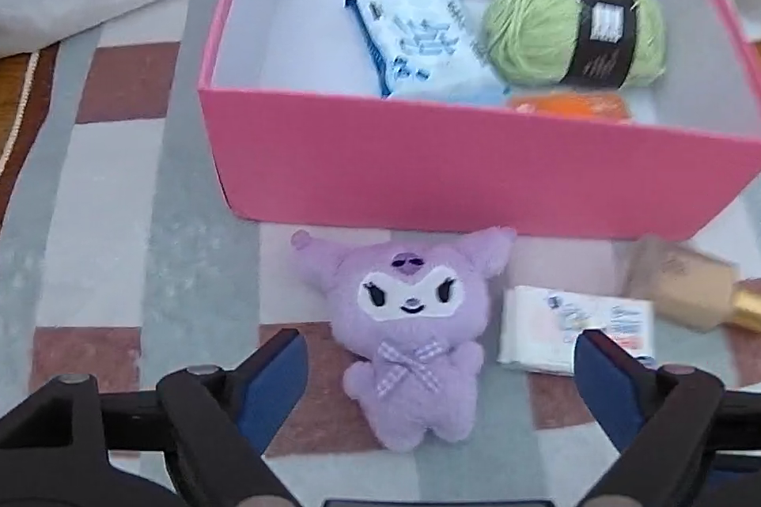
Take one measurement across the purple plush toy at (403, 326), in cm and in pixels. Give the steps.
Real span ≈ 10.1 cm
Edges: (402, 241), (405, 452)
Span in pixels = √((405 − 402)² + (452 − 241)²) = 211 px
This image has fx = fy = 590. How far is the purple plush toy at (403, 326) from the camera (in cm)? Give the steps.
Distance from the camera = focal length × real span ÷ span in pixels = 590 × 10.1 ÷ 211 = 28.2 cm
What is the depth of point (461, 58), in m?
0.359
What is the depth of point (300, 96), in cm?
22.6
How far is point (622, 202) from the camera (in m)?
0.306
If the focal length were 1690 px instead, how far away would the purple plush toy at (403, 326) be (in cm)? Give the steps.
Distance from the camera = focal length × real span ÷ span in pixels = 1690 × 10.1 ÷ 211 = 80.9 cm
